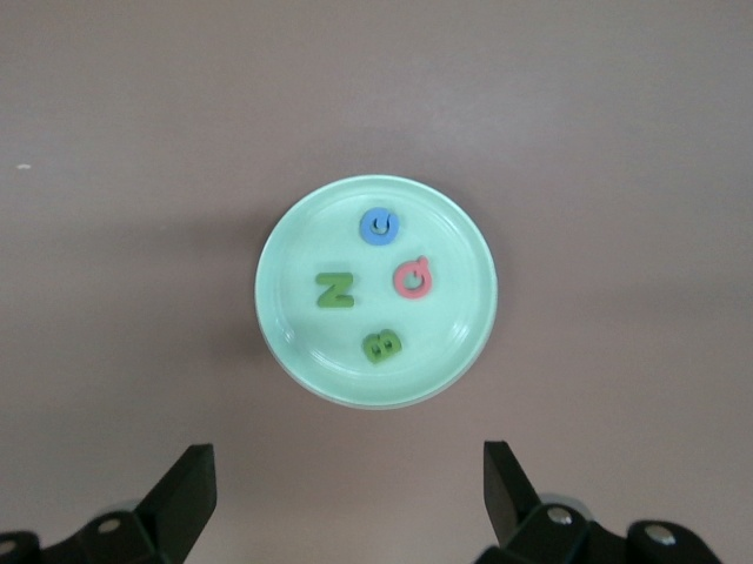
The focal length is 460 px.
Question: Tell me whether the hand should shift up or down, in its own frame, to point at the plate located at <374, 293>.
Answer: Up.

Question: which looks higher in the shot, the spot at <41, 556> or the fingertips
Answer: The fingertips.

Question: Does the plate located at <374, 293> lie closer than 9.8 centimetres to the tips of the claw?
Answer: No.

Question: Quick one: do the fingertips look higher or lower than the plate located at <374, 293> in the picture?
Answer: Lower.

